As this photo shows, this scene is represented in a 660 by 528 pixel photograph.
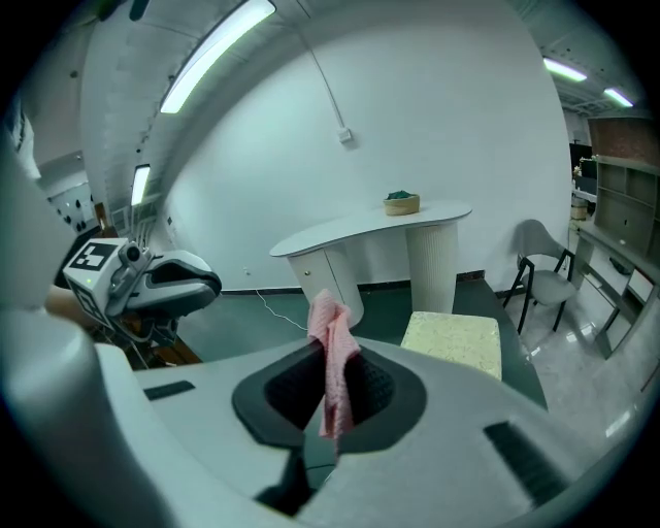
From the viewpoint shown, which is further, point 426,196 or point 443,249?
point 426,196

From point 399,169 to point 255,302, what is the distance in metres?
2.243

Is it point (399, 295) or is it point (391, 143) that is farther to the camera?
point (399, 295)

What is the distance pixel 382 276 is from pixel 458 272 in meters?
0.692

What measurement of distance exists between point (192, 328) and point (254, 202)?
217.7cm

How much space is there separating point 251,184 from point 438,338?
6.042 feet

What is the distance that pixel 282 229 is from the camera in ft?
4.987

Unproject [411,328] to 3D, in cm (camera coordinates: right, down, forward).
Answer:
(31.9, 27.3, 54.0)

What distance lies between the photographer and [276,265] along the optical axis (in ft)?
5.871

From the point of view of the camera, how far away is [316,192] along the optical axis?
1.234m

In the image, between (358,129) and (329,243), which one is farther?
(358,129)

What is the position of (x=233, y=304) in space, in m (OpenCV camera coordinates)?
(-1.508, 0.710, 2.127)

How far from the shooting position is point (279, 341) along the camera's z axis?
1.252m

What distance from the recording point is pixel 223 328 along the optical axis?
1638 mm

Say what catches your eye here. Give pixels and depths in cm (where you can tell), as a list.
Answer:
- pink cloth (331, 339)
- seat (454, 339): 41.7 cm
- grey chair (541, 273)
- small bowl (401, 203): 73.2 cm
- white desk (370, 229): 71.9 cm

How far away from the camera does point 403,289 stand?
54.37 inches

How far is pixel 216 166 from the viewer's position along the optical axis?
1417 mm

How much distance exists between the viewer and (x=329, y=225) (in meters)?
1.121
